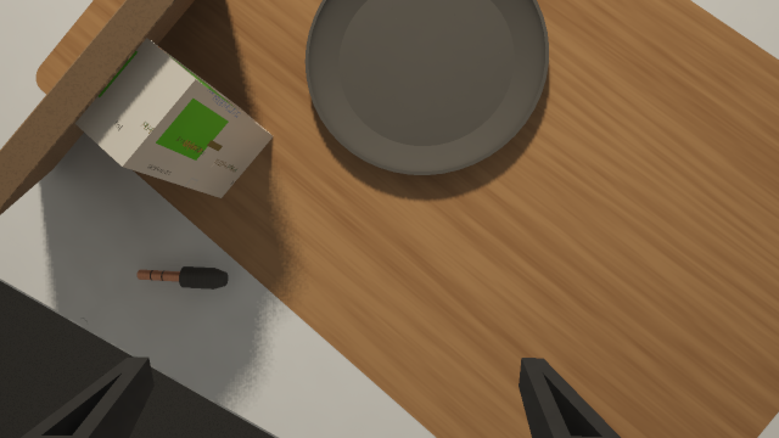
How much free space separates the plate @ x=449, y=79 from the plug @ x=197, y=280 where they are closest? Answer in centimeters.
10.6 centimetres

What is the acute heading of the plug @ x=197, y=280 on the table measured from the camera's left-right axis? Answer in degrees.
3°

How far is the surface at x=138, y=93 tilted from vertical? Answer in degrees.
90°

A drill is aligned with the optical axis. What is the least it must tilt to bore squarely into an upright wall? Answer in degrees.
81°

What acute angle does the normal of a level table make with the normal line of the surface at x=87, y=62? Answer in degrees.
32°

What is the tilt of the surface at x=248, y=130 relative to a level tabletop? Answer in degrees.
90°

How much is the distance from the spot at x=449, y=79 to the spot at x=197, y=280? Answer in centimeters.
19.7 centimetres

